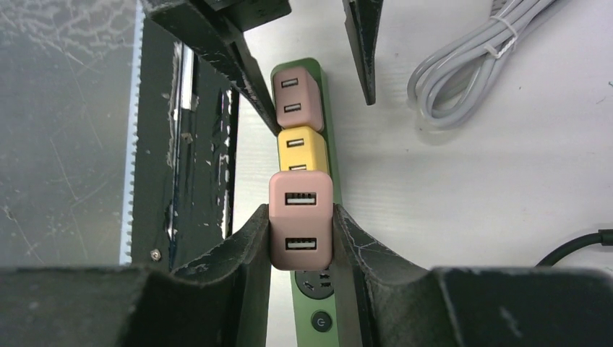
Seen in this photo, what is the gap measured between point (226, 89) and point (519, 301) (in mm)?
319

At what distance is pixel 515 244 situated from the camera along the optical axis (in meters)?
0.239

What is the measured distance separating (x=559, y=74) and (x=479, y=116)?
0.208 ft

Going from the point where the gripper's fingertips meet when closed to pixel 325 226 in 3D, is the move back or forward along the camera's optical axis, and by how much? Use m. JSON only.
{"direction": "back", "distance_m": 0.026}

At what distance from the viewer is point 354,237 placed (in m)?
0.099

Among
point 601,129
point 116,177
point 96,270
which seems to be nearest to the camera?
point 96,270

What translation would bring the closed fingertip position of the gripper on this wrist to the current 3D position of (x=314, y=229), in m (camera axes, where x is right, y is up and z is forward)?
(0.006, -0.005, -0.026)

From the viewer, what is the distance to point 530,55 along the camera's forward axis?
24.5 cm

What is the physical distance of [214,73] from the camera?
0.324m

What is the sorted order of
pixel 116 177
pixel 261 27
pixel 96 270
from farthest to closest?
pixel 116 177, pixel 261 27, pixel 96 270

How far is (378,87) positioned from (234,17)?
0.453ft

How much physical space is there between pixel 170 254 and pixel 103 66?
0.234m

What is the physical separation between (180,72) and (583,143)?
14.38 inches

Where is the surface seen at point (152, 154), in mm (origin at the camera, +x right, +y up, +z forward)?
(-162, 22, 333)

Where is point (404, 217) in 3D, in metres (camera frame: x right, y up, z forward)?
(0.084, -0.036, 0.263)

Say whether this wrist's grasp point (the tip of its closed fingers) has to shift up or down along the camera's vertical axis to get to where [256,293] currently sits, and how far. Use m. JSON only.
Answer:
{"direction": "down", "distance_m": 0.017}

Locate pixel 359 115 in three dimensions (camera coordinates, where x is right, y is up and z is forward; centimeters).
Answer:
(4.9, 5.3, 27.9)

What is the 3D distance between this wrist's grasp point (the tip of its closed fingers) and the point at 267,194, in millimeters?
152

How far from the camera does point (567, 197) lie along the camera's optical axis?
9.13 inches

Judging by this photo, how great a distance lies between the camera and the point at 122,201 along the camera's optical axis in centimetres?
34.0

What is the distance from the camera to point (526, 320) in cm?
3.1

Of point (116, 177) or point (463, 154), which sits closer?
point (463, 154)

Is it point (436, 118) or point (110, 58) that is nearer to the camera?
point (436, 118)

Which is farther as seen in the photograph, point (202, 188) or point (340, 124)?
point (202, 188)

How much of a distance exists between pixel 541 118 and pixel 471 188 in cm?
7.4

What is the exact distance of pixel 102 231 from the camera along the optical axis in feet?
1.134

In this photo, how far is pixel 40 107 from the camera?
0.385 metres
